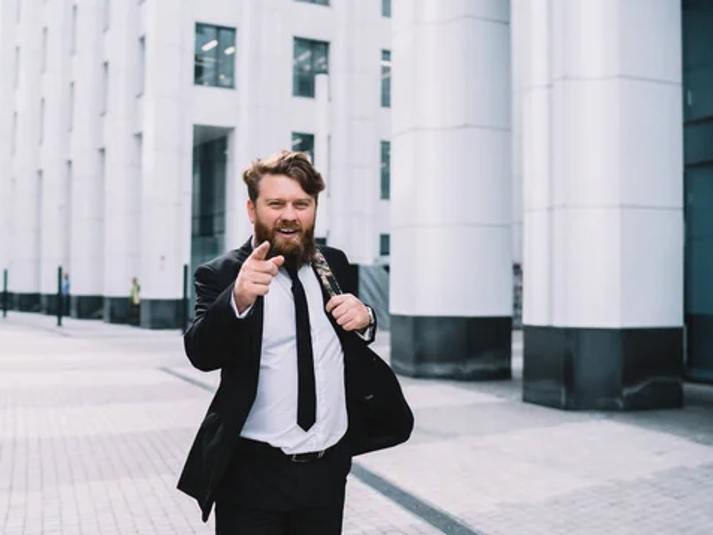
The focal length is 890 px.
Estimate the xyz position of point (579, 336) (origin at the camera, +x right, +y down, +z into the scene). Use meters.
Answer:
(2.80, 0.88, 11.27)

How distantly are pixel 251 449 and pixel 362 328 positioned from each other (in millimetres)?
527

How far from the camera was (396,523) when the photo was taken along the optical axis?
6.22 metres

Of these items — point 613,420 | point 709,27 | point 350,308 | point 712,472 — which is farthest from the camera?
point 709,27

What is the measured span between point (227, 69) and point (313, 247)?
27.9 meters

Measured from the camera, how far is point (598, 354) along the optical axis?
11174 millimetres

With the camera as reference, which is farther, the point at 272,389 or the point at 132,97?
the point at 132,97

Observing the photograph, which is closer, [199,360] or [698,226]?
[199,360]

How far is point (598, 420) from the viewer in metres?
10.5

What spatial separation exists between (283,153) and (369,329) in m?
0.65

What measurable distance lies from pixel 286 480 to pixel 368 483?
188 inches

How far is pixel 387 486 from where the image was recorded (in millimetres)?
7236

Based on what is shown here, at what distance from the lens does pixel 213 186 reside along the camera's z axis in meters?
33.4

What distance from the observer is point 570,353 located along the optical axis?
1130 centimetres

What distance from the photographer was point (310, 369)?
2.87 m

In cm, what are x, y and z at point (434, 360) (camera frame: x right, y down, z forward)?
(127, 153, 1453)

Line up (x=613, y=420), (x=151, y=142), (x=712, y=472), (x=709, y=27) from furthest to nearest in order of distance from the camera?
(x=151, y=142), (x=709, y=27), (x=613, y=420), (x=712, y=472)

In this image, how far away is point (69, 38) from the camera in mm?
37684

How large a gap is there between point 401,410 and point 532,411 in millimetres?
8504

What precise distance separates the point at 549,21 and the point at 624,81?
4.51 feet

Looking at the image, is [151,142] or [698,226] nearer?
[698,226]

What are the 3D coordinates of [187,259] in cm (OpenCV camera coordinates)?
(-546, -27, 2844)

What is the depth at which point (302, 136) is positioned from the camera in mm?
31204
